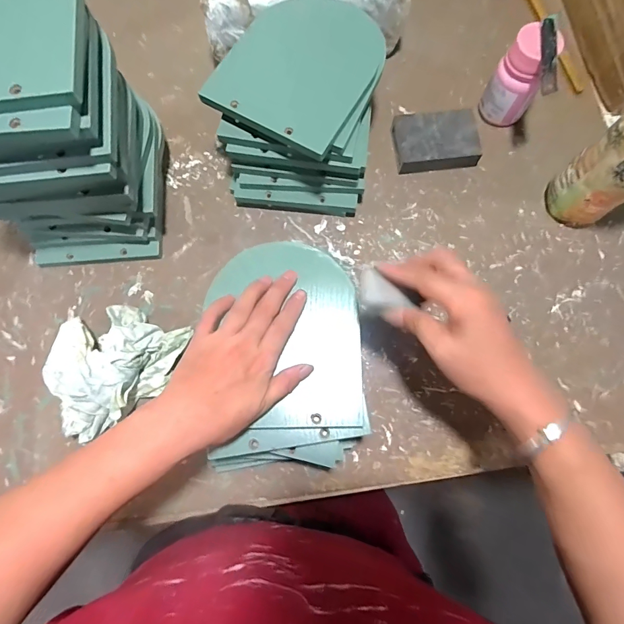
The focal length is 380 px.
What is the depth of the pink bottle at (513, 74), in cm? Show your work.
Edges: (541, 23), (487, 123)
Physical span ~ 13.6 cm
Span in the image = sqrt((541 - 487)**2 + (123 - 23)**2) = 114 px
Distance = focal length * physical span / span in the image = 380 * 13.6 / 114 = 45.3 cm
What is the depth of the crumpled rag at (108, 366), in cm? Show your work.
Edges: (134, 307), (69, 437)
Physical span ~ 15.5 cm
Span in the image = sqrt((134 - 69)**2 + (437 - 307)**2) = 145 px
Distance = focal length * physical span / span in the image = 380 * 15.5 / 145 = 40.6 cm
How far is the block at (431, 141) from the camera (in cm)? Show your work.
Edges: (393, 145), (479, 136)
Physical span ~ 10.8 cm
Span in the image = sqrt((479 - 393)**2 + (145 - 136)**2) = 86 px
Distance = focal length * physical span / span in the image = 380 * 10.8 / 86 = 47.7 cm
